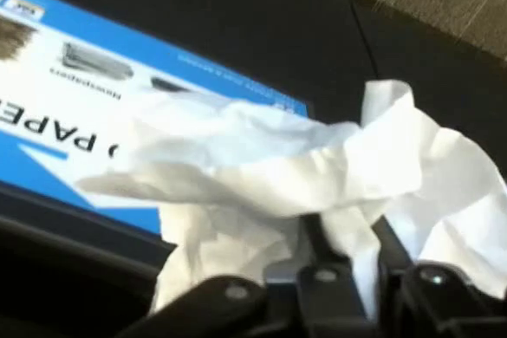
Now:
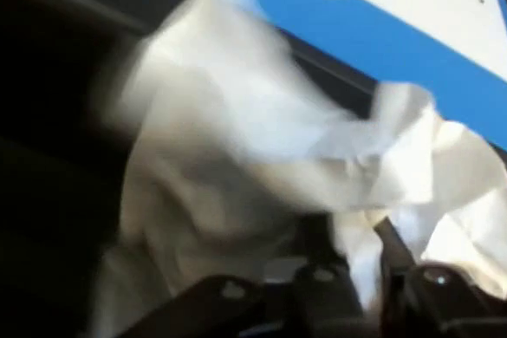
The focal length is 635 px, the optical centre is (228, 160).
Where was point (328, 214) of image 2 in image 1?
moved
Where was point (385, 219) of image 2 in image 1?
moved
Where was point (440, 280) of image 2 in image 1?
on the gripper
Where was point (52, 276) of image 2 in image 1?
out of view
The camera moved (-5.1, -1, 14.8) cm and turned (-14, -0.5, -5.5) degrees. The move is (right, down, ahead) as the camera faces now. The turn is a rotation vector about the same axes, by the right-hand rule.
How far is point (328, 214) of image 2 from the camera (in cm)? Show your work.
In image 1: it moved, so can't triangulate
Estimated depth ≈ 14.0 cm
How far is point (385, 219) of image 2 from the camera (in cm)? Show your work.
In image 1: it moved, so can't triangulate
Estimated depth ≈ 14.5 cm
